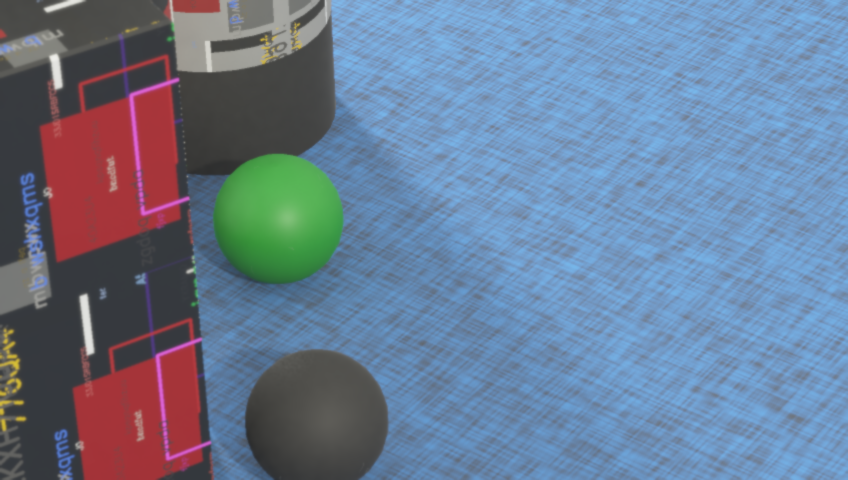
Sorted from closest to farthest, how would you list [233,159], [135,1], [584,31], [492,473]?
[135,1] < [492,473] < [233,159] < [584,31]

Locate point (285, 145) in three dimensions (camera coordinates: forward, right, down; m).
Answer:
(0.874, -0.045, -0.031)

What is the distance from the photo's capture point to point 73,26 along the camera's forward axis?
553mm

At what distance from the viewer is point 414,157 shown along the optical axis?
2.880 ft

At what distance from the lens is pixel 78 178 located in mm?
563

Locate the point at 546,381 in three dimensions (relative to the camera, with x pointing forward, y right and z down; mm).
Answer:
(782, 36, 41)

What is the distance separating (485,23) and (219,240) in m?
0.176

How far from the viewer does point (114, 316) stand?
587mm

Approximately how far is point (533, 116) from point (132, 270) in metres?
0.332

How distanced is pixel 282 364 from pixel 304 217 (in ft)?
0.260

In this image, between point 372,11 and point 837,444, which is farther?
point 372,11

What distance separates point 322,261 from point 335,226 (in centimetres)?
1.2

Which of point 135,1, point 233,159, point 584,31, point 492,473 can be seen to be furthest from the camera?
point 584,31

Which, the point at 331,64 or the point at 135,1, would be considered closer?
the point at 135,1

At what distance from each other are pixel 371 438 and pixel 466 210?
0.144 metres

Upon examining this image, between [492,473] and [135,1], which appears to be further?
[492,473]

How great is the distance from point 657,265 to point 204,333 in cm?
14.2

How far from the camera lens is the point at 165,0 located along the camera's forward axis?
666 millimetres

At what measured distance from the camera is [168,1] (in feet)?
2.197

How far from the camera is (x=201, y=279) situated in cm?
82.6

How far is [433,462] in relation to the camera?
0.754 m

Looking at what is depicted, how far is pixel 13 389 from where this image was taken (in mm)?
583

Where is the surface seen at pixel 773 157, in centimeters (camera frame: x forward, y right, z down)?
(87.4, 11.4, -2.7)
